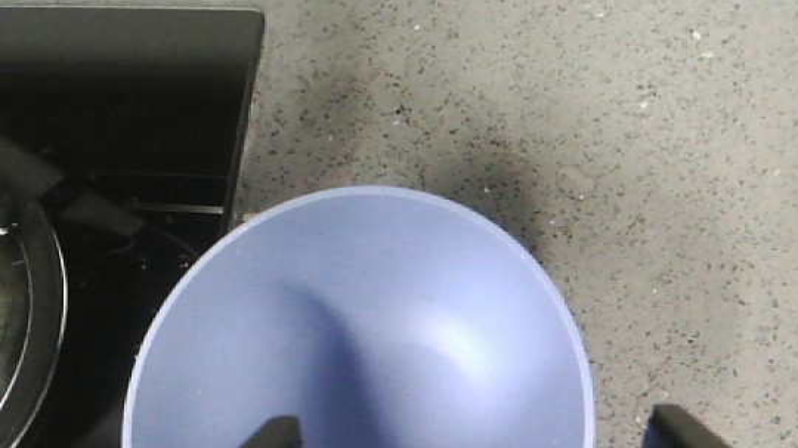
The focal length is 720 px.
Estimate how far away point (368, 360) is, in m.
0.286
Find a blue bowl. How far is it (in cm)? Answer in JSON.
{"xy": [373, 312], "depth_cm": 28.0}
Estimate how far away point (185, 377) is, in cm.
25.2
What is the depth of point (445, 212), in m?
0.239
